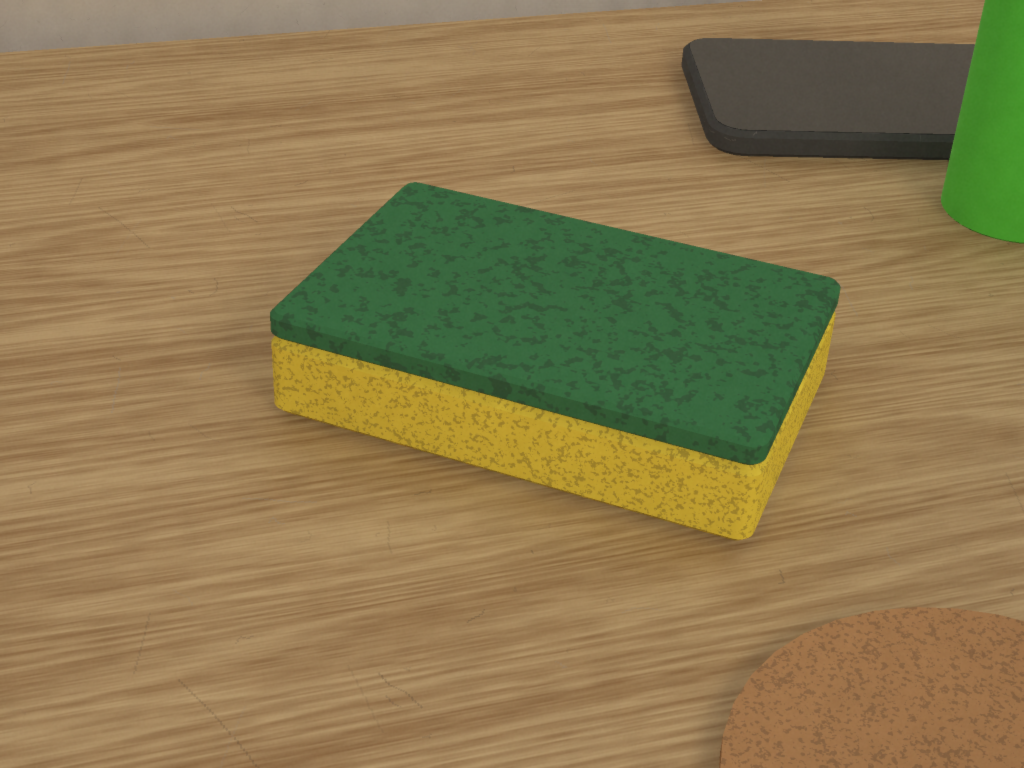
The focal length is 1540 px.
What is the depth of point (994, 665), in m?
0.28
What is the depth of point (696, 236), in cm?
41.1
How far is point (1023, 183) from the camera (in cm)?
40.5
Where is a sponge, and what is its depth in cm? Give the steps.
Position in the image: (561, 354)
Opposite edges: (310, 274), (805, 415)
Span in the image = √((805 - 310)² + (415 - 274)²) = 515 px
True span ≈ 11.1 cm
Distance = focal length · true span / span in the image = 1540 · 11.1 / 515 = 33.2 cm
